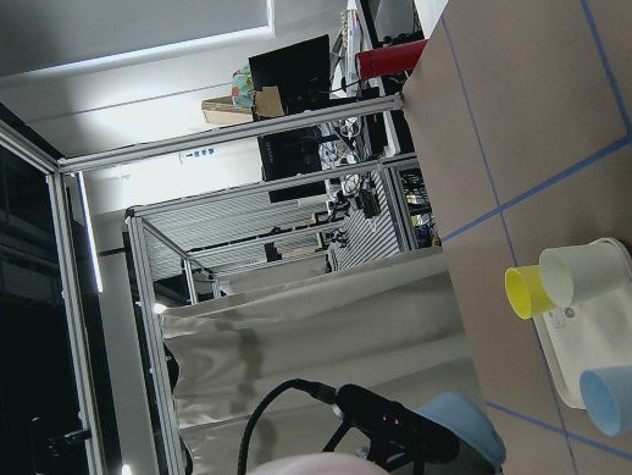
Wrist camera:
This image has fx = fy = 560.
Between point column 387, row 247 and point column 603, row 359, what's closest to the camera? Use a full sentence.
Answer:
Weighing point column 387, row 247 against point column 603, row 359 for camera distance, the nearer is point column 603, row 359.
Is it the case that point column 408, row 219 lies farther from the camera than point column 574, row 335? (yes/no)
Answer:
yes
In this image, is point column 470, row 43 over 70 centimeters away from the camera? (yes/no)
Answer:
yes
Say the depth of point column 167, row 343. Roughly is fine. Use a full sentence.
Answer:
Seen from the camera, point column 167, row 343 lies at a depth of 191 centimeters.
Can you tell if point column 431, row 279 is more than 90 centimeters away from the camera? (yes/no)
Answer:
yes
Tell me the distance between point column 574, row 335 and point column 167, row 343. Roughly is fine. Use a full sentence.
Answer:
Point column 574, row 335 and point column 167, row 343 sit about 138 centimeters from each other.
